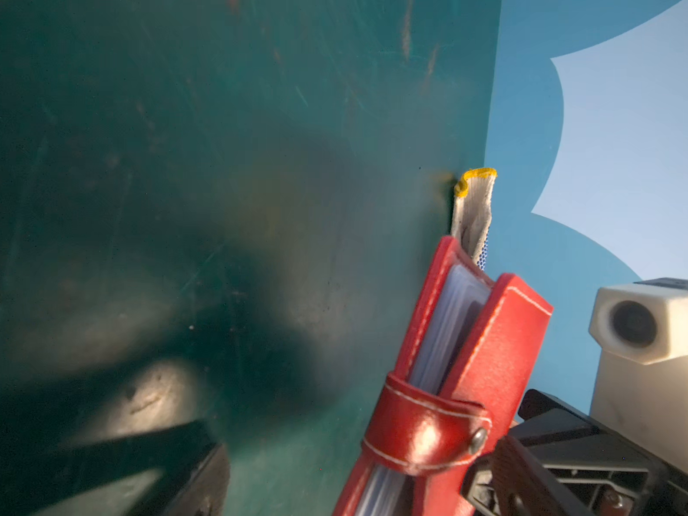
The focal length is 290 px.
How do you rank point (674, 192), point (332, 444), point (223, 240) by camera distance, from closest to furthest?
point (223, 240) → point (332, 444) → point (674, 192)

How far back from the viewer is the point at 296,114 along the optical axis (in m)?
0.114

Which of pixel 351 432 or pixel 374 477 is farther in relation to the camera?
pixel 351 432

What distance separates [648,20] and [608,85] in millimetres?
70

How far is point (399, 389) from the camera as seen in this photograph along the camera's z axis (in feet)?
0.294

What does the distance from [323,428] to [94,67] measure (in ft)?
0.513

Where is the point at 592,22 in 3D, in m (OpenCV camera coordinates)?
(0.333, -0.294, 0.389)

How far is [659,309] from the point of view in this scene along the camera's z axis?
119 mm

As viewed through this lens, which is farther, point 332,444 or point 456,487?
point 332,444

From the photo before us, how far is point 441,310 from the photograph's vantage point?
0.102 metres

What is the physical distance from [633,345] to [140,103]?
208 mm

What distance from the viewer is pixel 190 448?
9.1 centimetres

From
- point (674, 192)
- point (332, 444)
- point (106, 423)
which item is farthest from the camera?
point (674, 192)

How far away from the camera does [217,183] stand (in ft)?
0.297

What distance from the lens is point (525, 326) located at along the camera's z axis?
101mm

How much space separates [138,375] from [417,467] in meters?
0.084

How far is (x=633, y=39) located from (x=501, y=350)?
1.695 ft

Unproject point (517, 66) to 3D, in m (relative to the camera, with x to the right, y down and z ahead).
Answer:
(0.256, -0.263, 0.431)

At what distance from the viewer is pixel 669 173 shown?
1.233 ft

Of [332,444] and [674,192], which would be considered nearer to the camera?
[332,444]

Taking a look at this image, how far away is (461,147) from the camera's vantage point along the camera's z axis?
0.318 metres

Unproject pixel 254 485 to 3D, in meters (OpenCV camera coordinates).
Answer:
(-0.036, 0.087, 0.116)

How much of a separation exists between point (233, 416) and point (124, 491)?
33mm
